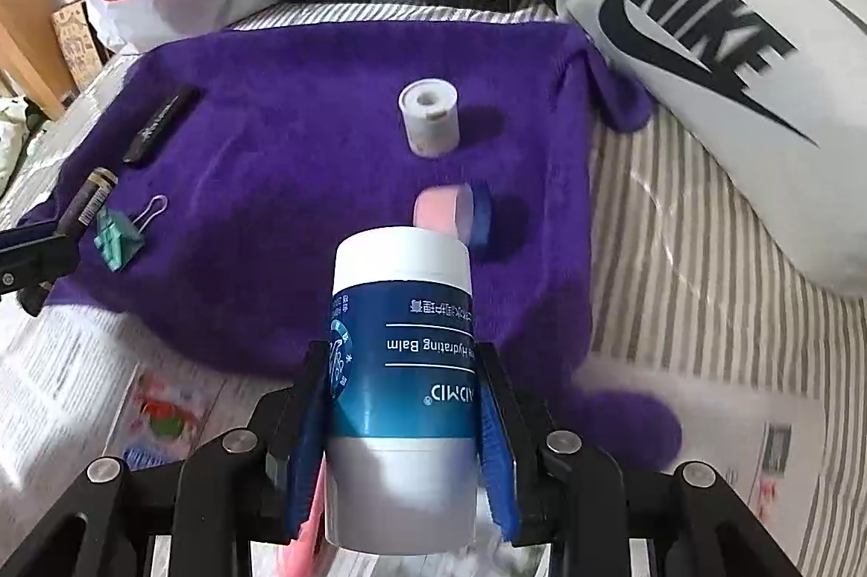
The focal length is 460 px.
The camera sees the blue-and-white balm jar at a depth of nine centimetres.
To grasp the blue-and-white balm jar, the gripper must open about three centimetres.
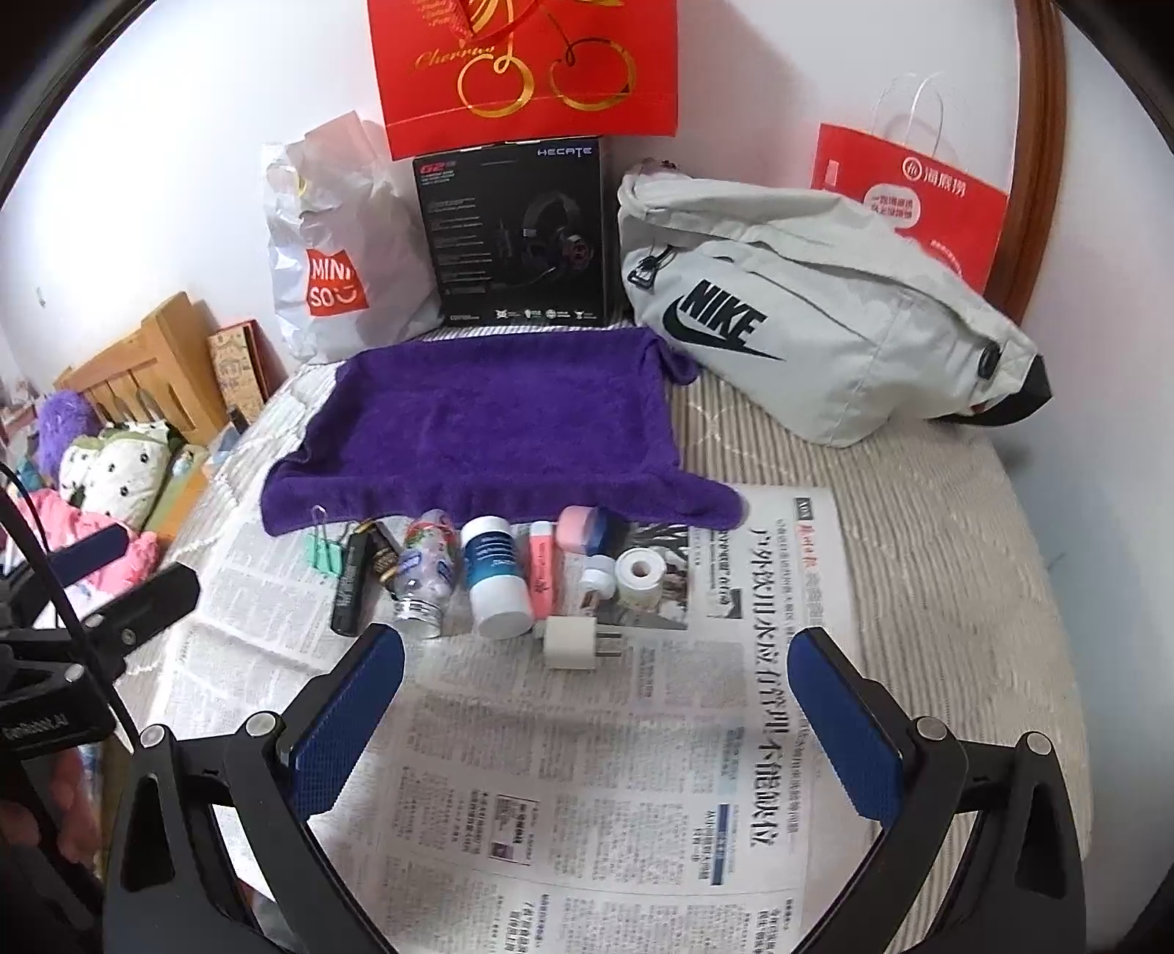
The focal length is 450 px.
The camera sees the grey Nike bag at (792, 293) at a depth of thirty-two centimetres.
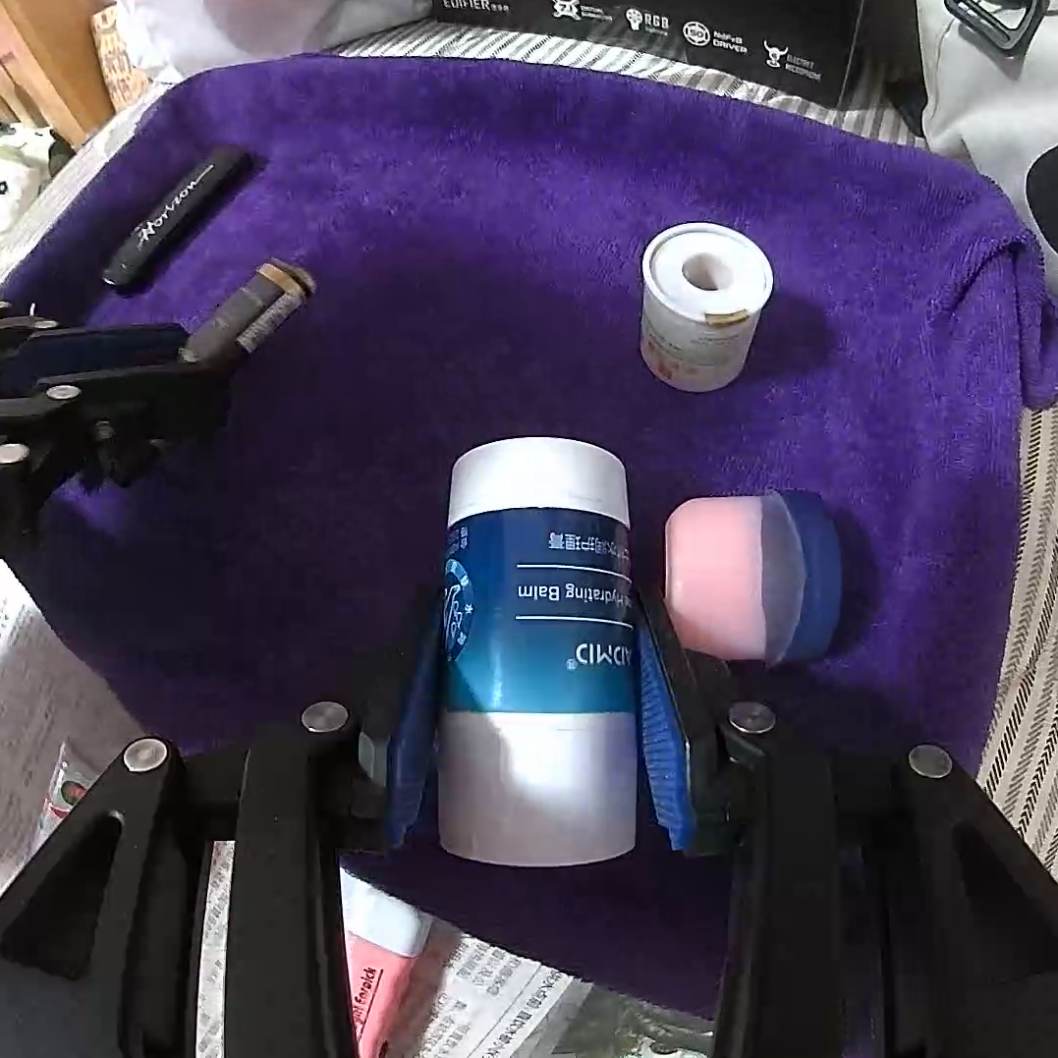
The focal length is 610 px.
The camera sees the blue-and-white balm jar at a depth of nine centimetres.
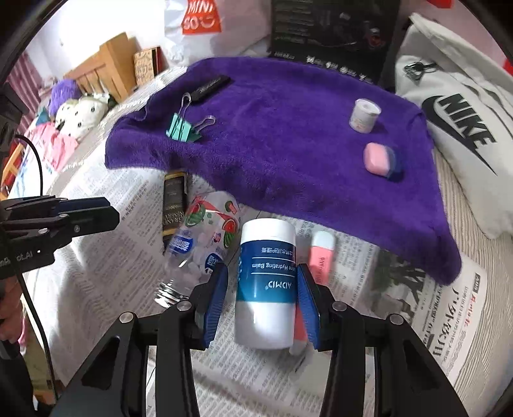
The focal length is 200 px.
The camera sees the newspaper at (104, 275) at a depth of thirteen centimetres.
